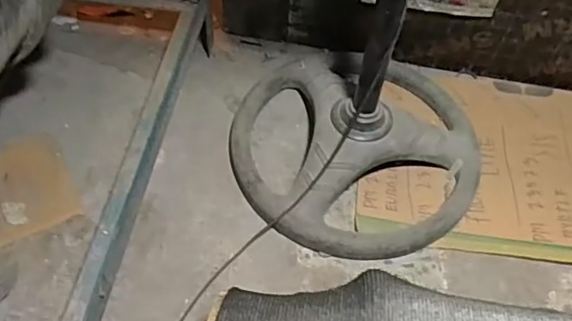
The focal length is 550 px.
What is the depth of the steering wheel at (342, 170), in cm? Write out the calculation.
Edges: (229, 156), (480, 156)
Real size ≈ 40.5 cm
Size in the image = 480 - 229 = 251 px
Depth = focal length · real size / size in the image = 550 · 40.5 / 251 = 88.7 cm
